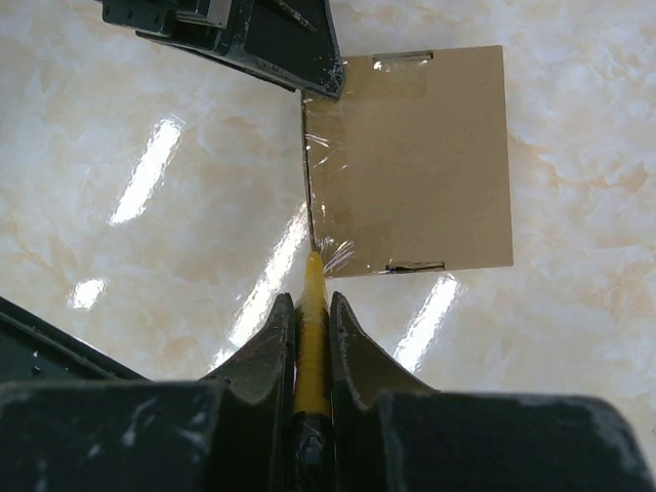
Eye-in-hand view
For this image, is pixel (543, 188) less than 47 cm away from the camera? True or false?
True
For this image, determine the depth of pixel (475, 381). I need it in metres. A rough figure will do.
Roughly 0.27 m.
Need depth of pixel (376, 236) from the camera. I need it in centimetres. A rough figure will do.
I'd estimate 20 cm.
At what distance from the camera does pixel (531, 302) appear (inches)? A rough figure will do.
10 in or so.
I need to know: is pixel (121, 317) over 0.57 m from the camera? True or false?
False
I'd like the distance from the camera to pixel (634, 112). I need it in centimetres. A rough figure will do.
The depth is 26 cm.
